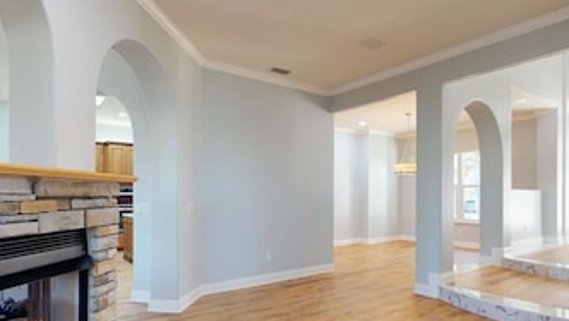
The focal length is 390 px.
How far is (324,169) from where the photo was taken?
244 inches

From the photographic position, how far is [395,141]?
10.4 m

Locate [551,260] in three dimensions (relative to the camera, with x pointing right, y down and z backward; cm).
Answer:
(370, 142, -553)

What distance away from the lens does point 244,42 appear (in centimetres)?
438

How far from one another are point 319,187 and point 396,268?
1.85 meters

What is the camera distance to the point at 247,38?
169 inches

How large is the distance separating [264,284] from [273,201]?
1135 mm

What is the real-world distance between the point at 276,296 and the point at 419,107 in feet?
9.65

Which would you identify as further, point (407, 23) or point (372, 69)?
point (372, 69)

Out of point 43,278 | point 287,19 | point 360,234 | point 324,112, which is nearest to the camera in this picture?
point 43,278

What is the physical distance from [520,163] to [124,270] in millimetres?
7387

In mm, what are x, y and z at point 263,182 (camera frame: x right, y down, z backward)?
(-308, 334, -5371)

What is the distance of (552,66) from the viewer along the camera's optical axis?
7.10m

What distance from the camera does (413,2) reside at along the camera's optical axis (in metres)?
3.59

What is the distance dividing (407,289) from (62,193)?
4.33m

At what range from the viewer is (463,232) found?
867 centimetres

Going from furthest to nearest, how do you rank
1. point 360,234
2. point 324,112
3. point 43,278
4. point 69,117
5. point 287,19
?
point 360,234, point 324,112, point 287,19, point 69,117, point 43,278

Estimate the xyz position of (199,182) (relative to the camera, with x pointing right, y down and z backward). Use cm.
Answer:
(-104, 30, -474)

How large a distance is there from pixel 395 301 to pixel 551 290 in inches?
65.8

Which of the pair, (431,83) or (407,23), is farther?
(431,83)

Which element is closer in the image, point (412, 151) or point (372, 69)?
point (372, 69)

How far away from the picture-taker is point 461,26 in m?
4.09

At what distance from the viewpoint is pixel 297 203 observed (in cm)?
578
